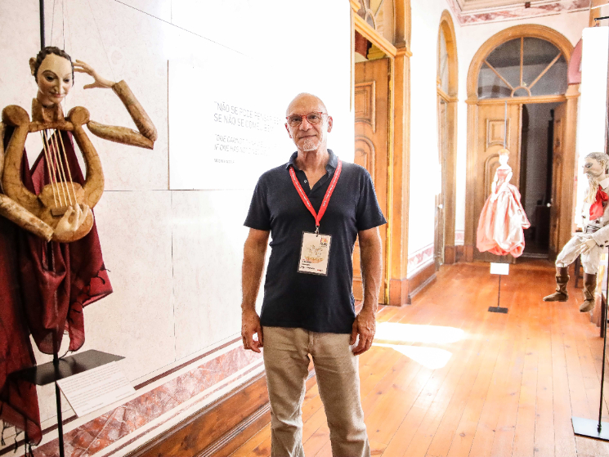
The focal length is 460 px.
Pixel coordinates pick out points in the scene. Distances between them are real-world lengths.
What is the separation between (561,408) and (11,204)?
10.1 ft

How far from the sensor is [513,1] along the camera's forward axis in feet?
23.9

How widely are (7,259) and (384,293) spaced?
4.49m

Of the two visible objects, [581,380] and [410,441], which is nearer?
[410,441]

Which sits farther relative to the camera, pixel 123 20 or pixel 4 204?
pixel 123 20

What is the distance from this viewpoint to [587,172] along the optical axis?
2.28 m

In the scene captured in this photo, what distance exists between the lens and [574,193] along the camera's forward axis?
22.7 feet

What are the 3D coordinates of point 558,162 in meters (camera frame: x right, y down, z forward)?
(4.09, -1.07, 7.41)

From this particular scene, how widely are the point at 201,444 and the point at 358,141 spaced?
396 cm

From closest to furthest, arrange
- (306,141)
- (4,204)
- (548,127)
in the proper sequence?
1. (4,204)
2. (306,141)
3. (548,127)

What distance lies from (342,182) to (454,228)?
680cm

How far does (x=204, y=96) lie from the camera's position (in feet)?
7.03

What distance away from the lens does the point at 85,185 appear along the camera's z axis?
1.21 m

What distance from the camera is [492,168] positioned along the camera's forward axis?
7.86 metres

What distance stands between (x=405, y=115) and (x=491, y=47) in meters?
3.71

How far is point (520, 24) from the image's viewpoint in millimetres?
7429

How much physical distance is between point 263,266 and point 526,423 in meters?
1.90

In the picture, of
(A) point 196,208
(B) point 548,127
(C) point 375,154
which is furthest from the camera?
(B) point 548,127

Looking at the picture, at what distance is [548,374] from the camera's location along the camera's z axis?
131 inches

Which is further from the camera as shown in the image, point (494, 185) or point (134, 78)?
point (494, 185)

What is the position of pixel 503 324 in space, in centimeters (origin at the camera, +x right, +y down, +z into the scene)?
(194, 94, 450)

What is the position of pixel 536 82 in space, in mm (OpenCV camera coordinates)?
(3773, -2365, 7484)

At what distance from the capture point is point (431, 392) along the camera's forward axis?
303 centimetres
